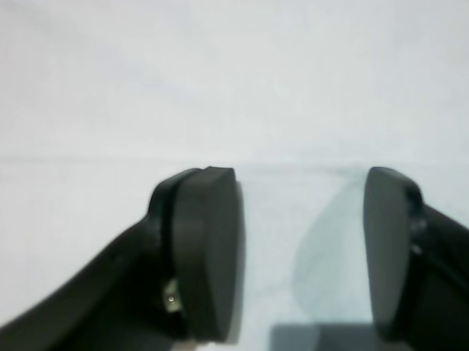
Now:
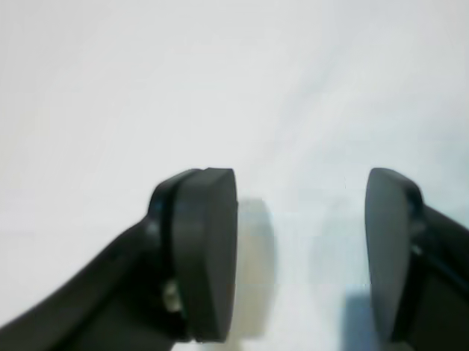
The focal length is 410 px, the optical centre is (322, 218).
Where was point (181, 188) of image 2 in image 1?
on the gripper
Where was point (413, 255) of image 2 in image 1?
on the gripper
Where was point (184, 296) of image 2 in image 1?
on the gripper
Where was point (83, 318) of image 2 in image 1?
on the gripper
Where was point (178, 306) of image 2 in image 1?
on the gripper
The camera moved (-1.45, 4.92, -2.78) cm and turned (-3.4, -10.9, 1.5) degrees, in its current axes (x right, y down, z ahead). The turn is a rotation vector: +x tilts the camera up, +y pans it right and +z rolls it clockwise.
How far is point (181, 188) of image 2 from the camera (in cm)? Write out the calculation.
In image 1: it moves with the camera, so can't triangulate
Depth: about 8.6 cm
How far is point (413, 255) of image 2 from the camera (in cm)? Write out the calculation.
In image 1: it moves with the camera, so can't triangulate
Depth: about 8.0 cm
